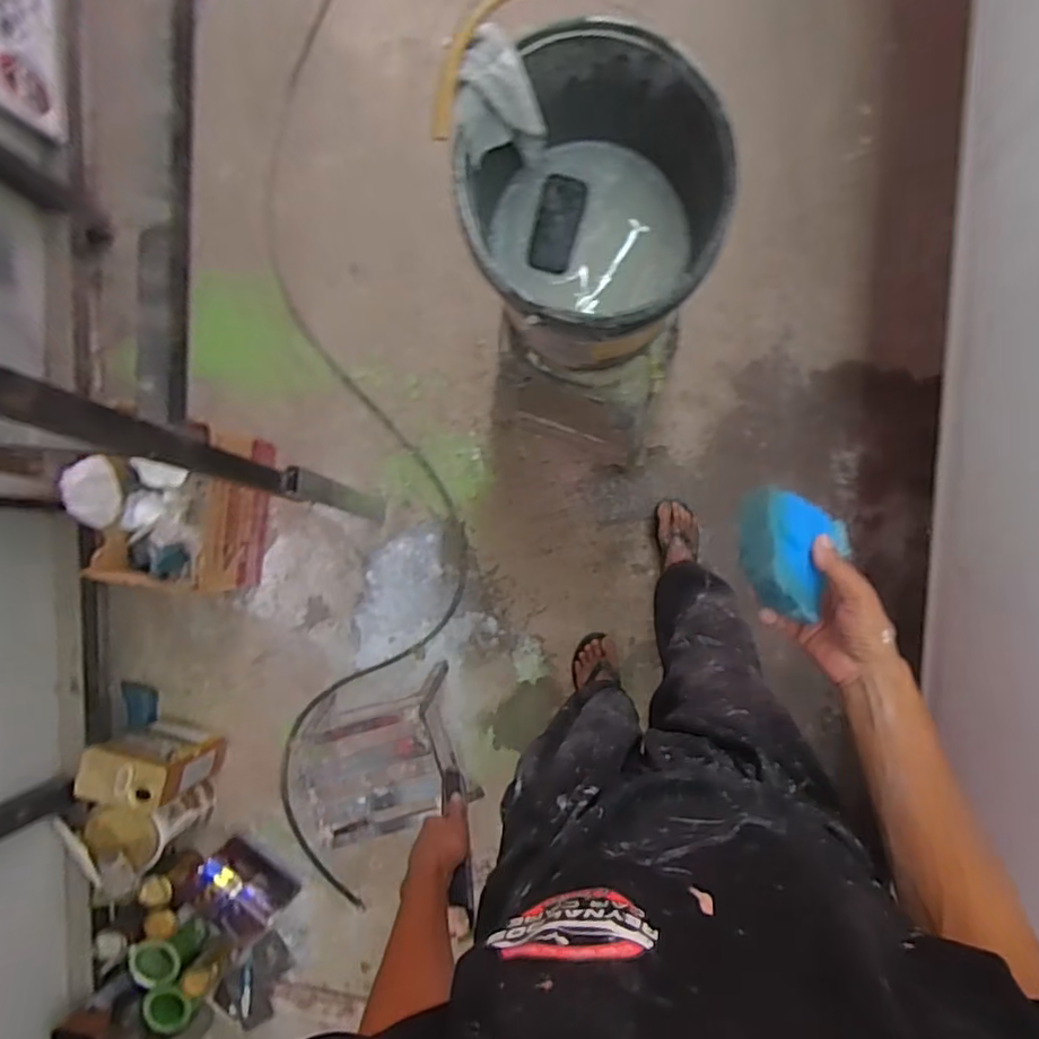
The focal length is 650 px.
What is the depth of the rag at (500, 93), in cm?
70.6
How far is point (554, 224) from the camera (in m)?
0.86
